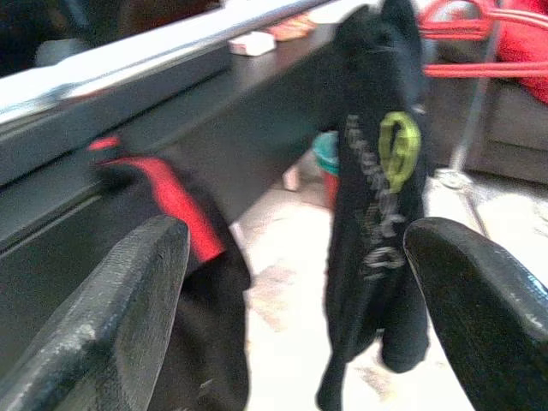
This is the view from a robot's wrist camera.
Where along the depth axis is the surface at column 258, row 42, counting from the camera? Close to 1052mm.
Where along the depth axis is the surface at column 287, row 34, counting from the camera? Close to 1156mm.
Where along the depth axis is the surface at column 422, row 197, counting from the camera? Close to 389mm.
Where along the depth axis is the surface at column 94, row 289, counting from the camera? Close to 61mm.
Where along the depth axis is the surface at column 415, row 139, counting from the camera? Close to 376mm.
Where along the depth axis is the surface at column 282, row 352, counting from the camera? Close to 882mm.
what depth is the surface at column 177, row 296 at Depth: 93mm.
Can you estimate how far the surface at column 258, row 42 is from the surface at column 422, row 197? I'd say 853mm.
